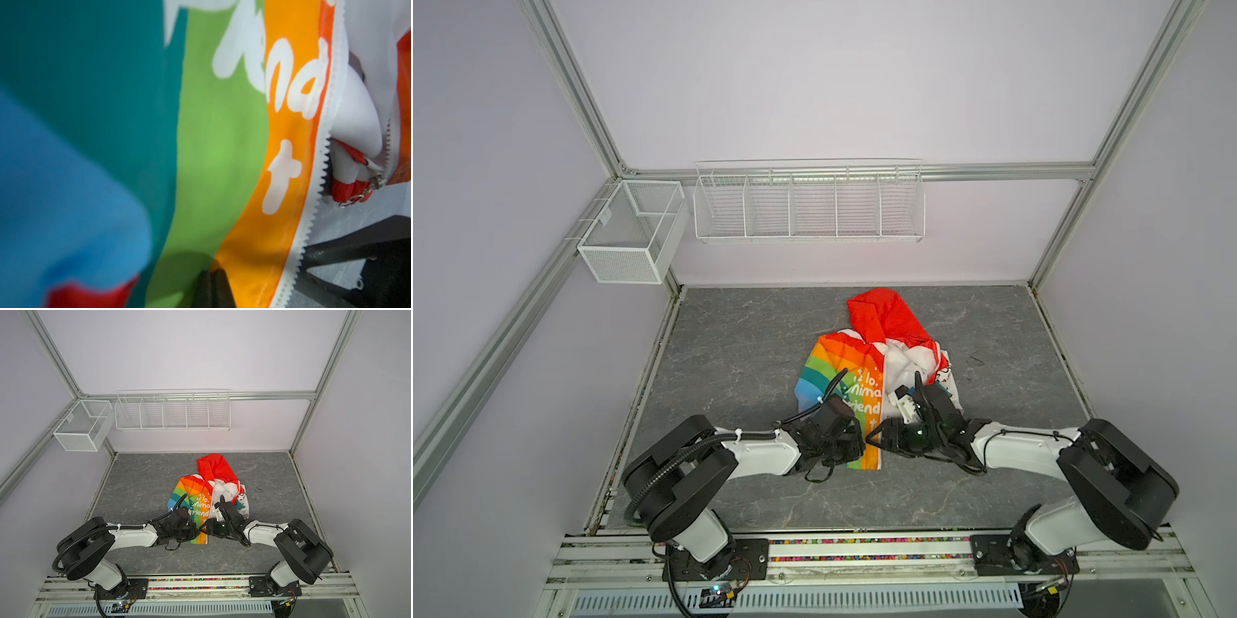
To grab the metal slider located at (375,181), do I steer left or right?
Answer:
right
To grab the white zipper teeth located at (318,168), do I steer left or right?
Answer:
right
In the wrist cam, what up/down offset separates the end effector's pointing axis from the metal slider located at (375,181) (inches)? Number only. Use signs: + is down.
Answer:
-0.3
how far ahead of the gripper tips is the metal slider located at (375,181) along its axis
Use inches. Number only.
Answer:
3.1
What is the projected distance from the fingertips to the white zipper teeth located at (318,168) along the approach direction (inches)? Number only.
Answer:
1.0
